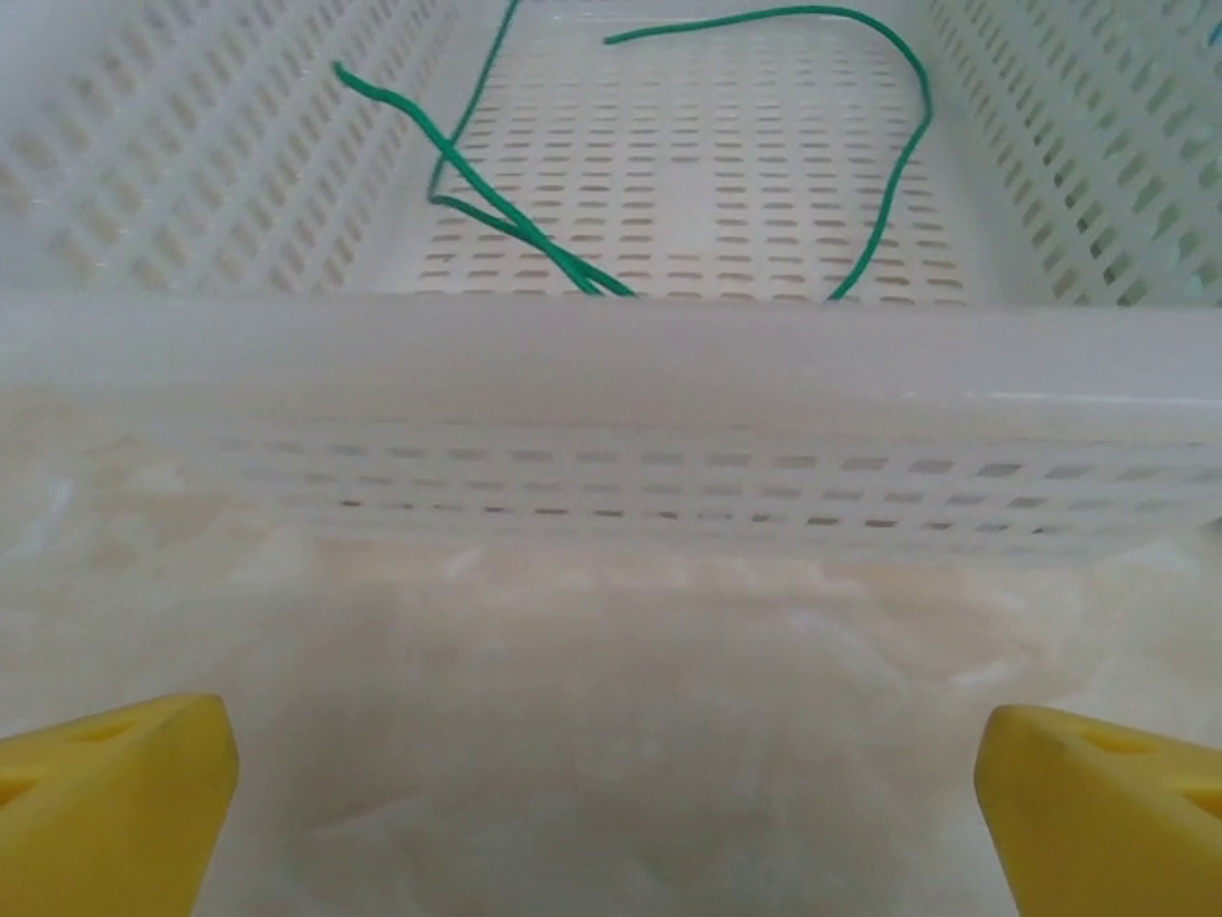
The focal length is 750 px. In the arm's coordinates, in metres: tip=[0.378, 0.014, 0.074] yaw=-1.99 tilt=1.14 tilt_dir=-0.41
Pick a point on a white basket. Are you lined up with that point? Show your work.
White basket: pixel (188, 157)
Spot straight below the gripper: (607, 853)
Error right in the picture ≈ -0.093 m
Error up in the picture ≈ 0.126 m
Picture right, in the arm's axes = (cos(yaw), sin(yaw)) = (cos(-1.99), sin(-1.99)) = (-0.407, -0.913)
Picture up, in the arm's axes = (-sin(yaw), cos(yaw)) = (0.913, -0.407)
Move = error right × picture right + error up × picture up = -0.093 × (-0.407, -0.913) + 0.126 × (0.913, -0.407) = (0.153, 0.034) m
Target = tip + move = (0.378, 0.014) + (0.153, 0.034) = (0.531, 0.048) m
Distance to move = √(0.153² + 0.034²) = 0.157 m
Lined up (within 0.02 m)? 0.157 ≥ 0.02, so no
